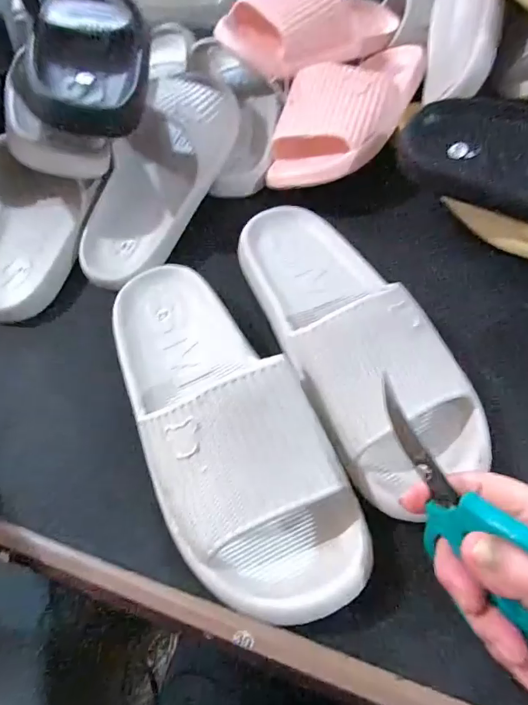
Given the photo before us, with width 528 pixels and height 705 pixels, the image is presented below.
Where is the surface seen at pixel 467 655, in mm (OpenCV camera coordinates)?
(116, 172, 244)

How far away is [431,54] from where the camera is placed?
0.481 metres

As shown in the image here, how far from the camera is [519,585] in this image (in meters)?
0.182

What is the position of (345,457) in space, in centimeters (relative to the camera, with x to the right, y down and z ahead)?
(5.3, 6.8, 27.9)

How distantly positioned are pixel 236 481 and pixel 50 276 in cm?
27.5

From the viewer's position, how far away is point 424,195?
0.381m

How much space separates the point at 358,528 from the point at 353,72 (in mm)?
414

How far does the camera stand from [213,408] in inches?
10.17

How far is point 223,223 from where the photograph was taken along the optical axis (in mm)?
451

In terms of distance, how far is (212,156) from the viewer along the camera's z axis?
409mm

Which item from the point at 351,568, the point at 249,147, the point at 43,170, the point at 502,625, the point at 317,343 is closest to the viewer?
the point at 502,625

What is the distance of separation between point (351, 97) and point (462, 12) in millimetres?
175

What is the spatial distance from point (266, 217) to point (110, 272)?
15.1cm

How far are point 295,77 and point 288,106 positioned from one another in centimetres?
3.6

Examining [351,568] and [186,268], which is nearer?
[351,568]

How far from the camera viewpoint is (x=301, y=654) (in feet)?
0.892

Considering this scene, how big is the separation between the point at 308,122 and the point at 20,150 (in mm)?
268

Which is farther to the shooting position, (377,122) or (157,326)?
(377,122)

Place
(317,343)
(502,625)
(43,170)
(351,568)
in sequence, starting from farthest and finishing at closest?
(43,170)
(317,343)
(351,568)
(502,625)

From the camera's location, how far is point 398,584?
26.4 cm

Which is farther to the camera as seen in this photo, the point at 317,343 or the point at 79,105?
the point at 79,105

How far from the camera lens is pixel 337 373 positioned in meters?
0.280

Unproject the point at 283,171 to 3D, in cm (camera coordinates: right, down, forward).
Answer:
(1.9, -18.1, 43.1)
